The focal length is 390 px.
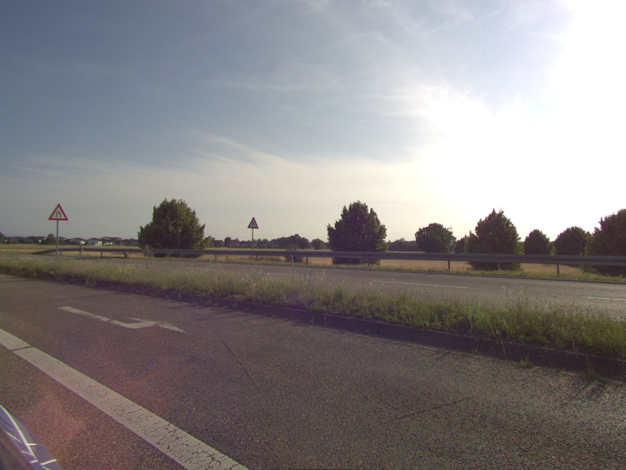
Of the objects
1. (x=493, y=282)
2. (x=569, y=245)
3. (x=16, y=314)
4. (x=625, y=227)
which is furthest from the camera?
(x=569, y=245)

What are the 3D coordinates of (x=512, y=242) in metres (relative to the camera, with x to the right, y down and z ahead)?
(15.86, 0.57, 30.48)

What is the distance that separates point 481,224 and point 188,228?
84.8 feet

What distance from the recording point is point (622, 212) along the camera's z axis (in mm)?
36116

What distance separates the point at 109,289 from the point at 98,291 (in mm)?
311

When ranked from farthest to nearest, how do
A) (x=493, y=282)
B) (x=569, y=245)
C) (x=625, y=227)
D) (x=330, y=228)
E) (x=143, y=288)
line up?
(x=569, y=245)
(x=625, y=227)
(x=330, y=228)
(x=493, y=282)
(x=143, y=288)

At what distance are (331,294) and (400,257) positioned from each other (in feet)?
33.2

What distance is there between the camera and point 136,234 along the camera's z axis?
3654 cm

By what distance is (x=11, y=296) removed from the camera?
1109 cm

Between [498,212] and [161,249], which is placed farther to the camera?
[161,249]

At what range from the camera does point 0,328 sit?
7.03 meters

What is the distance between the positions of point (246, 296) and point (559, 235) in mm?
84555

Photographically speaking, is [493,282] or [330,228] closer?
[493,282]

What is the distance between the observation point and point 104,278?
43.0 ft

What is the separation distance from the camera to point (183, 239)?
36.2 metres

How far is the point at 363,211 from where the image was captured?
3122 centimetres

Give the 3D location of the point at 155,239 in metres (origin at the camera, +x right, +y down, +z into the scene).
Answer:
(-14.12, 0.35, 35.68)

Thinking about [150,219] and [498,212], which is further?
[150,219]

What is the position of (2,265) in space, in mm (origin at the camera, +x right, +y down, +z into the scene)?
(-15803, 1498, 20474)

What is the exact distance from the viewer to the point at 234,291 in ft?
30.0

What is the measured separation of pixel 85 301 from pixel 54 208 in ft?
32.7

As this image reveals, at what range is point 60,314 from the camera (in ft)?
26.7

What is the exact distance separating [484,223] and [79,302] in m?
29.9
